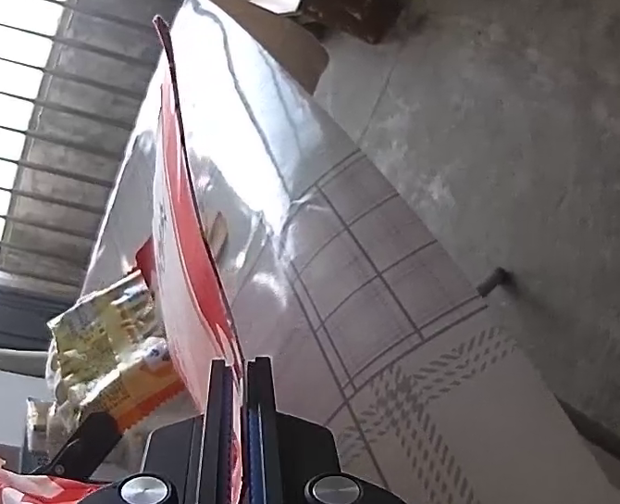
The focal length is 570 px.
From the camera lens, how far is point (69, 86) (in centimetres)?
223.4

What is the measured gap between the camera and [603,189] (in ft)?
2.00

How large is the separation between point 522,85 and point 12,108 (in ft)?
7.15

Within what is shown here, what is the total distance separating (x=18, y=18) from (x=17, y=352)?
53.90 inches

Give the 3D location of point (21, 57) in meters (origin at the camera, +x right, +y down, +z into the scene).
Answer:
(-1.200, -0.823, 2.081)

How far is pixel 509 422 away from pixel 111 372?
0.21m

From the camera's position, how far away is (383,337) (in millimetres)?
197

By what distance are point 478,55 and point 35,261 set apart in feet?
8.12

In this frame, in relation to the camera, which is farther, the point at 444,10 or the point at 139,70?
the point at 139,70

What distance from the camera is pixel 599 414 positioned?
557 millimetres

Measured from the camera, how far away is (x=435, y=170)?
0.88 meters

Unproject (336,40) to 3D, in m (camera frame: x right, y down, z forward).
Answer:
(0.066, -0.474, 1.223)

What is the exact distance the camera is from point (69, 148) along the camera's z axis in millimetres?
2392

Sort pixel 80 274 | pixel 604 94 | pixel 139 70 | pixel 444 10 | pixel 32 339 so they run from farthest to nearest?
pixel 80 274
pixel 139 70
pixel 32 339
pixel 444 10
pixel 604 94

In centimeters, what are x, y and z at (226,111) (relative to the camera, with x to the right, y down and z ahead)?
(-5.4, -9.1, 36.0)

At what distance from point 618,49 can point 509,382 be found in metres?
0.62

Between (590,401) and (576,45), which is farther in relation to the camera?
(576,45)

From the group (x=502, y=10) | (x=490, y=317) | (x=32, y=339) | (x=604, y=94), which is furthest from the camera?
(x=32, y=339)

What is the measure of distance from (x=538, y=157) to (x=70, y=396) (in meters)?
0.63

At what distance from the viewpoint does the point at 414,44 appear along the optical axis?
977 millimetres

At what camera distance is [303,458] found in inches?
3.62

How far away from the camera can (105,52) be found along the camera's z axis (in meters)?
2.21

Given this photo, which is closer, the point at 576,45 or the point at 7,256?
the point at 576,45
